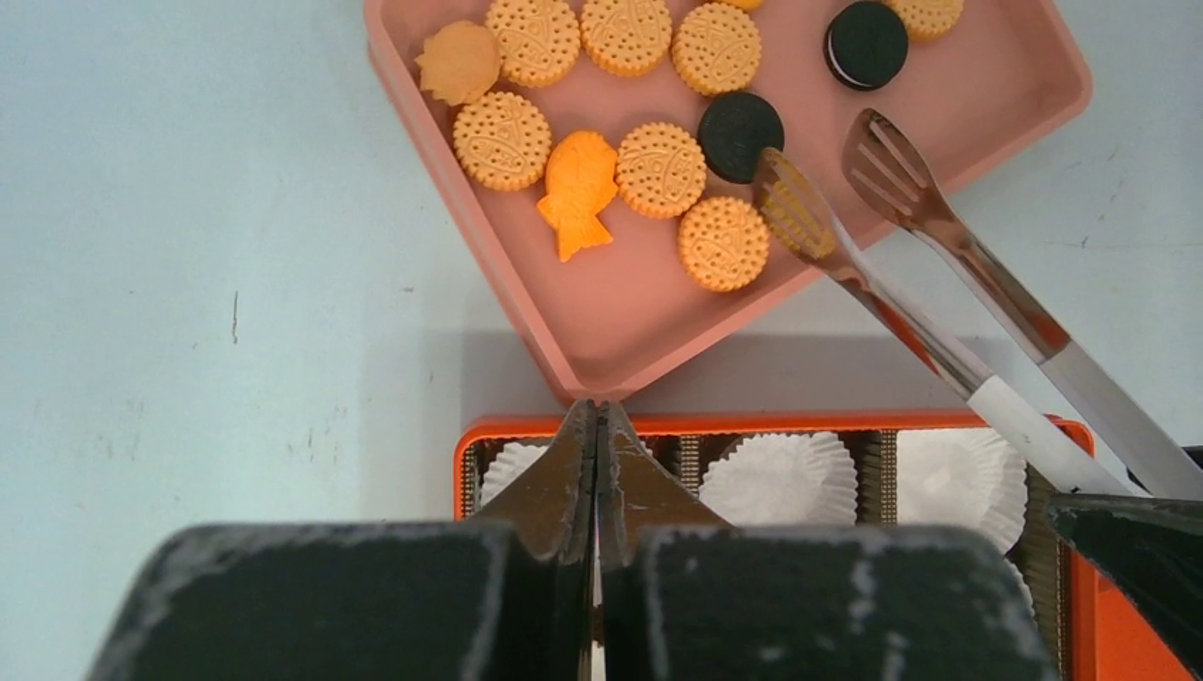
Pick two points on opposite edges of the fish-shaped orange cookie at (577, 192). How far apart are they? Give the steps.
Actual size ~ 6.1 cm
Opposite edges: (572, 254), (583, 131)
Apparent size = sqrt((583 - 572)**2 + (254 - 131)**2) = 123 px
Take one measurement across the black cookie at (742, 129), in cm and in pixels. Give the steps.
Actual size ~ 4.7 cm
Opposite edges: (708, 166), (768, 104)
Apparent size = sqrt((768 - 708)**2 + (166 - 104)**2) = 86 px
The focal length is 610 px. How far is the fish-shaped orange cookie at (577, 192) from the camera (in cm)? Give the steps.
Distance from the camera = focal length * actual size / apparent size = 610 * 6.1 / 123 = 30.3 cm
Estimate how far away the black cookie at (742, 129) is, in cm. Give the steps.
Distance from the camera = focal length * actual size / apparent size = 610 * 4.7 / 86 = 33.3 cm
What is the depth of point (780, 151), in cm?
32.0
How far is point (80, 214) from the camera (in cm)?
28.8
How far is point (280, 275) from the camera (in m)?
0.30
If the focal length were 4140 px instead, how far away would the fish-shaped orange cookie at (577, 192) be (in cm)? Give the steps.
Distance from the camera = focal length * actual size / apparent size = 4140 * 6.1 / 123 = 205.3 cm
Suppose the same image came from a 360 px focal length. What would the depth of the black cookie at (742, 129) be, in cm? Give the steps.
Distance from the camera = focal length * actual size / apparent size = 360 * 4.7 / 86 = 19.7 cm
